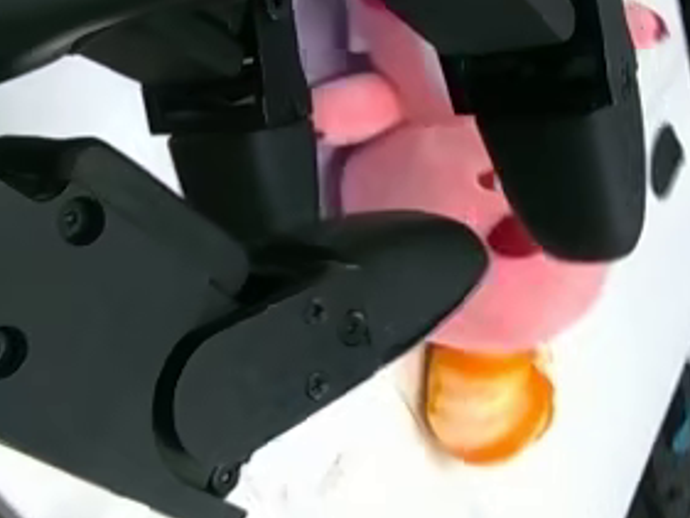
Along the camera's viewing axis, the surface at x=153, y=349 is 96 millimetres out.
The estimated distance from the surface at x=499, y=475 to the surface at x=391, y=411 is 137 millimetres.
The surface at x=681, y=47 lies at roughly 730 millimetres from the camera.
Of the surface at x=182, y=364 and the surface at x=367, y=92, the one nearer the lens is the surface at x=182, y=364.
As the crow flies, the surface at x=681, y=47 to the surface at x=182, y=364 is 714 millimetres.
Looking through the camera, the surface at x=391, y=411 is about 495 millimetres away.
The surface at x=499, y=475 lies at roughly 598 millimetres from the camera.
